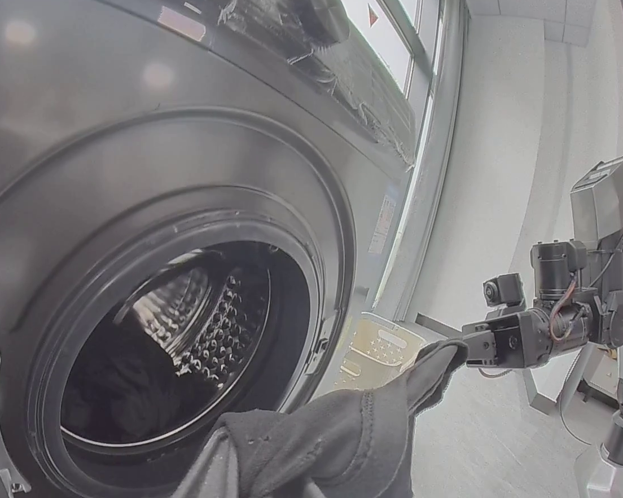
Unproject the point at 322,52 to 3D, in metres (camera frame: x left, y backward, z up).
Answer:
(-0.015, -0.217, 0.158)

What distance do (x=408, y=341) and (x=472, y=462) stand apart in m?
0.537

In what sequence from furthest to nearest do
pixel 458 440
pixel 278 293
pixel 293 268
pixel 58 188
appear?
pixel 458 440, pixel 278 293, pixel 293 268, pixel 58 188

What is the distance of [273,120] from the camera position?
205mm

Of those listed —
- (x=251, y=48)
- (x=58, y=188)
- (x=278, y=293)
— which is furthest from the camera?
(x=278, y=293)

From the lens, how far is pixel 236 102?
17.5 cm

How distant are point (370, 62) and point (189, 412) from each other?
1.639 ft

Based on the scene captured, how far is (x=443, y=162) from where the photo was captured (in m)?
2.207

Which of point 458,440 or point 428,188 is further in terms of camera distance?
point 428,188

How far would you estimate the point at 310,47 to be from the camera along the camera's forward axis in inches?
8.03

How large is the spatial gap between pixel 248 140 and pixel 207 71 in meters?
0.056

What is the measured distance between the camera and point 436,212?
7.513 ft

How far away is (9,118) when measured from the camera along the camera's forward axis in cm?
7.6

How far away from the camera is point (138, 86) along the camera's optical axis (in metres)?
0.121

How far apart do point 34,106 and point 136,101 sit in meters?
0.051

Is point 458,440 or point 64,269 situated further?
point 458,440

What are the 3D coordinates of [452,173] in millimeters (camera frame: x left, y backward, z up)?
(-1131, -2289, 598)

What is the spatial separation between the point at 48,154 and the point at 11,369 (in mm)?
120

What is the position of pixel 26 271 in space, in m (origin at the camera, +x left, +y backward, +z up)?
(0.137, -0.100, -0.009)

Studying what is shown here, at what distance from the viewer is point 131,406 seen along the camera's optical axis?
0.295 m

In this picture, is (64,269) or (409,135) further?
(409,135)

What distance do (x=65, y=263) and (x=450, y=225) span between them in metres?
2.512

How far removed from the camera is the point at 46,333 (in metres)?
0.113
